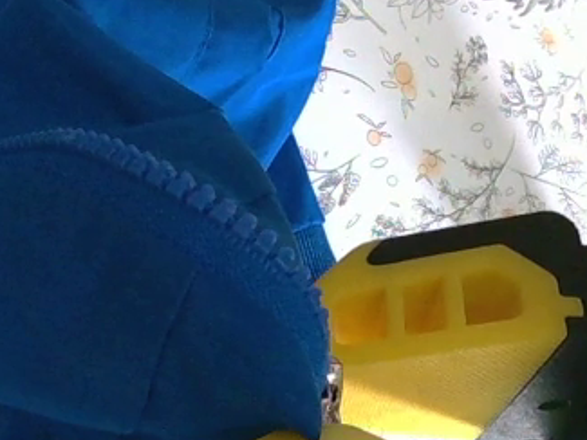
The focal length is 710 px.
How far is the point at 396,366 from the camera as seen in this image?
0.129m

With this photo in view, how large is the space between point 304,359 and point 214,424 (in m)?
0.020

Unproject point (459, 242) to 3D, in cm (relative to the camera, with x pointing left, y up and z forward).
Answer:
(-3.2, -0.4, 13.4)

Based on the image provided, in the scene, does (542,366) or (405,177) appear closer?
(542,366)

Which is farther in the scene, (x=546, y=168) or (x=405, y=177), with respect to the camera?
(x=546, y=168)

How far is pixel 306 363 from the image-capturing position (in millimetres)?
94

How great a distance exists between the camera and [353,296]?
13.5cm

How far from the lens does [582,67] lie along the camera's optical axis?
0.455 meters

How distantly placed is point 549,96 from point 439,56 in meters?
0.098

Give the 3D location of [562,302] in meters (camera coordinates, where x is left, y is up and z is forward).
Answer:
(-0.048, -0.015, 0.124)

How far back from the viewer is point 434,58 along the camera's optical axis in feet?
1.210

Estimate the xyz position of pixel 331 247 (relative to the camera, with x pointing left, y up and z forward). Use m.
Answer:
(-0.015, -0.011, 0.286)

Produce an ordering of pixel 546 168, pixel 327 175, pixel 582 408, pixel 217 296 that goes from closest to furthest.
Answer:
pixel 217 296 → pixel 582 408 → pixel 327 175 → pixel 546 168

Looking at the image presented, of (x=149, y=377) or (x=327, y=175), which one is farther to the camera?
(x=327, y=175)

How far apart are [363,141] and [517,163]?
117 millimetres

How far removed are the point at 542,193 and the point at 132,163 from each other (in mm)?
344

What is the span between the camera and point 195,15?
7.68 inches

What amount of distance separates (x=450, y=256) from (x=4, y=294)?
0.081 m

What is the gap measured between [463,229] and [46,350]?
7.9cm

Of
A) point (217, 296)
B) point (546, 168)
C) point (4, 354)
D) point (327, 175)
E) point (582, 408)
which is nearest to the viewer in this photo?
point (217, 296)

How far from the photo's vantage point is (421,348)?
0.126 m

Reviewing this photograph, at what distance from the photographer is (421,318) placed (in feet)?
0.437

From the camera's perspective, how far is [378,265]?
0.136 meters
